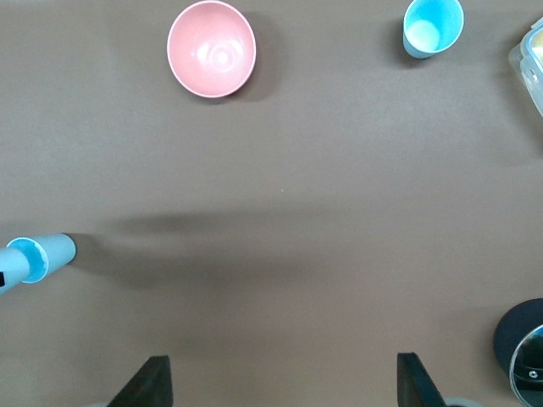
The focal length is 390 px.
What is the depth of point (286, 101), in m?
0.612
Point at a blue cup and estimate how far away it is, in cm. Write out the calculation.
Location: (433, 19)
Endpoints: (403, 24), (463, 24)
Size in the image = 463 - 403 = 60 px
Physical size ≈ 8.3 cm
Depth = focal length · physical size / size in the image = 390 · 8.3 / 60 = 54.0 cm
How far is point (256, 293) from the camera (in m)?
0.678
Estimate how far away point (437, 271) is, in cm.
63.9
